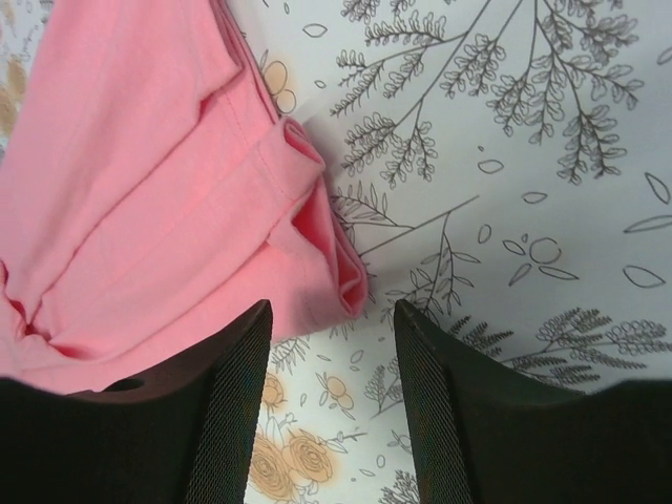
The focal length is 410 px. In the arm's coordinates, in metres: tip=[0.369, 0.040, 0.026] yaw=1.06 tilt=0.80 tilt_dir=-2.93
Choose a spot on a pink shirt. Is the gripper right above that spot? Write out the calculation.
Pink shirt: pixel (164, 205)
Going straight down, the gripper lands at: (332, 309)
Gap right in the image ~ -0.119 m
Gap up in the image ~ 0.025 m
Image right, in the arm's axes = (cos(yaw), sin(yaw)) = (cos(1.06), sin(1.06)) = (0.489, 0.872)
Image up, in the arm's axes = (-sin(yaw), cos(yaw)) = (-0.872, 0.489)
Move = gap right * image right + gap up * image up = -0.119 * (0.489, 0.872) + 0.025 * (-0.872, 0.489) = (-0.080, -0.092) m
Goal = tip + move = (0.369, 0.040) + (-0.080, -0.092) = (0.289, -0.052) m
Length of the move = sqrt((-0.080)**2 + (-0.092)**2) = 0.122 m
Lined up (within 0.02 m)? 0.122 >= 0.02, so no
